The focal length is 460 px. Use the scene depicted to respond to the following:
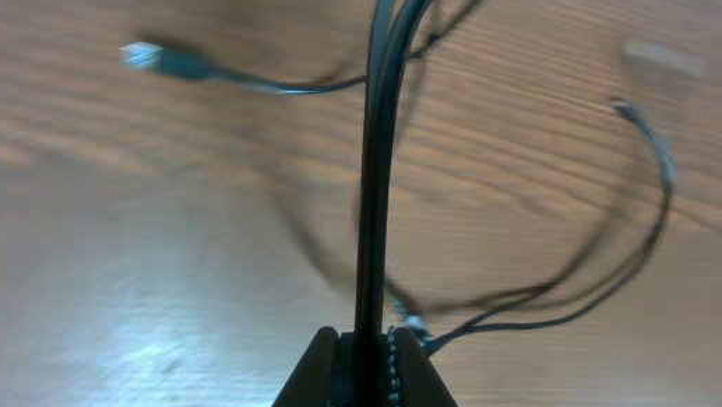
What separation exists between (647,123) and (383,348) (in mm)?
375

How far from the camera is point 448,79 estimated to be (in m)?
0.31

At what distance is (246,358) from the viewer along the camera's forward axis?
0.906ft

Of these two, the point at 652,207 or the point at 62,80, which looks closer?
the point at 62,80

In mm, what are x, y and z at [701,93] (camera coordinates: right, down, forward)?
(297, -96, 386)

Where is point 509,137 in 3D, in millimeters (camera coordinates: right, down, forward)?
(108, -48, 327)

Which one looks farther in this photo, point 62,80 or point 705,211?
point 705,211

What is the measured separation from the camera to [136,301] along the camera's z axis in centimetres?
25.6

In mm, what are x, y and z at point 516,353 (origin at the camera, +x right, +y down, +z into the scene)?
(115, 110, 335)

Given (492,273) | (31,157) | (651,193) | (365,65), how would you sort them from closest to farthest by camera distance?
(31,157), (365,65), (492,273), (651,193)

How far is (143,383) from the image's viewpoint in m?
0.26

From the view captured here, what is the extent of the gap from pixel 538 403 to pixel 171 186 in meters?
0.30

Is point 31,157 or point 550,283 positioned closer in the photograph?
point 31,157

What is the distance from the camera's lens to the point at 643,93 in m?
0.36

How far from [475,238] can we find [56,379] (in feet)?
0.87

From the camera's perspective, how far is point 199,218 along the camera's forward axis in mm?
265

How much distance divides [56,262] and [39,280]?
1.2 cm

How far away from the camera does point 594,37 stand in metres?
0.35

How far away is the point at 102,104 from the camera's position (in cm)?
24.7

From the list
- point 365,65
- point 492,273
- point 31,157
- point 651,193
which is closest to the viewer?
point 31,157

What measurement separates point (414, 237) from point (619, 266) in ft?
0.61

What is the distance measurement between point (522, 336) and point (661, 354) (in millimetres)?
145

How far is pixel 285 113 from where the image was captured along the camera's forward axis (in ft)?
0.91
